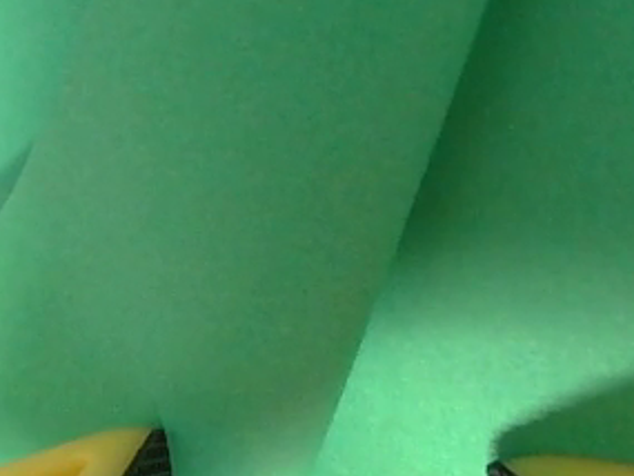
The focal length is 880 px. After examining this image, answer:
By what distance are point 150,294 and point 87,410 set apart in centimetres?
2.0

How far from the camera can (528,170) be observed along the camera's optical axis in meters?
0.07

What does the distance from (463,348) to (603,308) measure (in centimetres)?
1.5

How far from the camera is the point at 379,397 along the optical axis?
0.302 feet

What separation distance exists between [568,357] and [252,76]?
38 millimetres

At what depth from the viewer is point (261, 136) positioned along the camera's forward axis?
7.8 cm

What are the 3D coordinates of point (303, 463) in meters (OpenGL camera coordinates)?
(-0.001, -0.024, -0.099)

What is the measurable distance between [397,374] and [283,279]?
1.6cm

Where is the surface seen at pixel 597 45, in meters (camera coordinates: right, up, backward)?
(0.020, 0.014, -0.062)

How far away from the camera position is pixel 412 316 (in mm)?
85

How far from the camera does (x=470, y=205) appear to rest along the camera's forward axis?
7.5cm

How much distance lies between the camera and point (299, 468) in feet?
0.33

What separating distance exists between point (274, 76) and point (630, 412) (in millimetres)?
44

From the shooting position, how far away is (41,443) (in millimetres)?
109

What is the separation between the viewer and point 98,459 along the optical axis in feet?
0.28

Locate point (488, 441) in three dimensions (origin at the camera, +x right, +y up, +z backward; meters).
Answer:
(0.017, -0.020, -0.089)

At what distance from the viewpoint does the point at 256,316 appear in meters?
0.09
